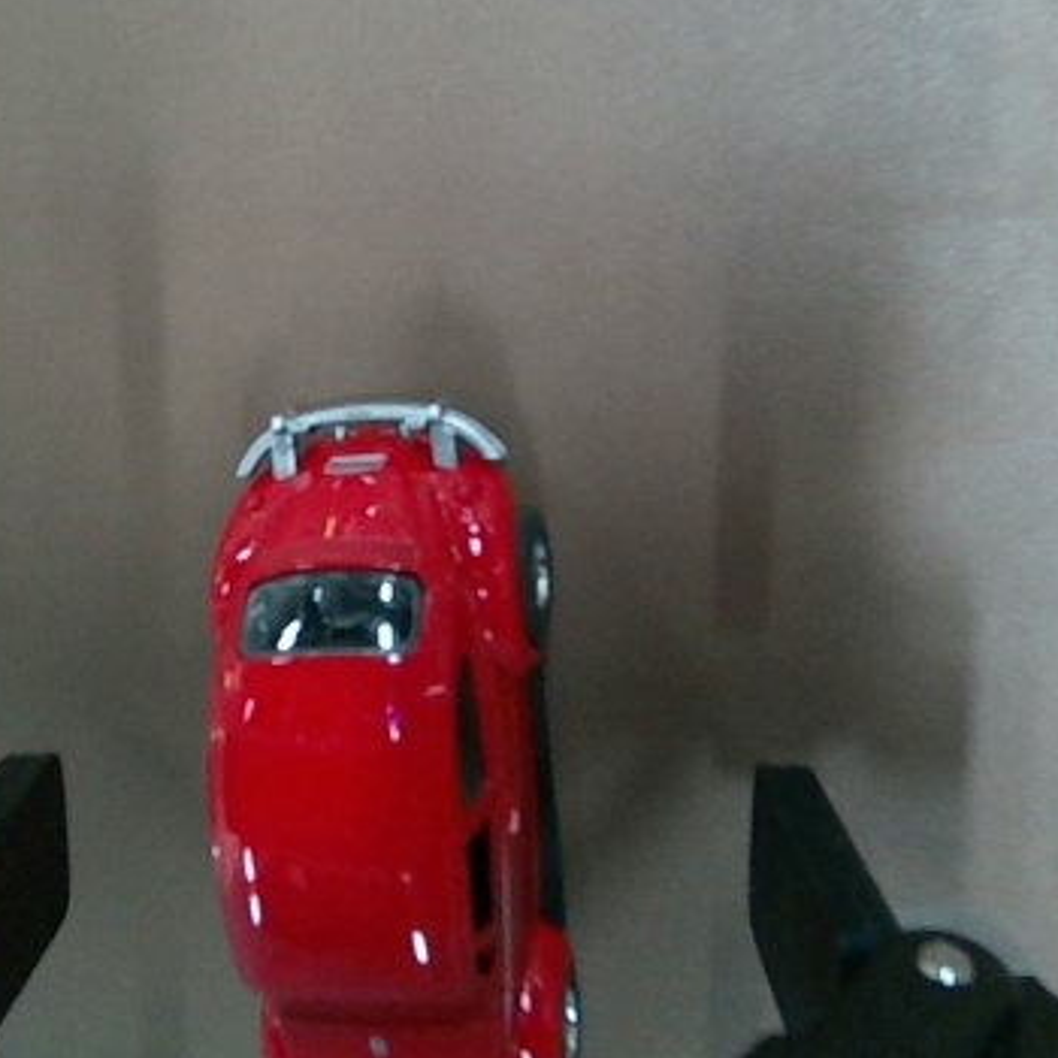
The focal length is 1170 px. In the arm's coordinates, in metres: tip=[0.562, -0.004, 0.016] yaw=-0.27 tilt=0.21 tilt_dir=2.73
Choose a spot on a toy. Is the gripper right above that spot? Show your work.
Toy: at (379, 742)
Spot straight below the gripper: (420, 793)
Error right in the picture ≈ 0.003 m
Error up in the picture ≈ 0.019 m
Picture right, in the arm's axes = (cos(yaw), sin(yaw)) = (cos(-0.27), sin(-0.27)) = (0.964, -0.267)
Picture up, in the arm's axes = (-sin(yaw), cos(yaw)) = (0.267, 0.964)
Move = error right × picture right + error up × picture up = 0.003 × (0.964, -0.267) + 0.019 × (0.267, 0.964) = (0.008, 0.018) m
New position = tip + move = (0.562, -0.004) + (0.008, 0.018) = (0.570, 0.014) m
Length of the move = √(0.008² + 0.018²) = 0.01970 m
Lined up (within 0.02 m)? 0.01970 < 0.02, so yes
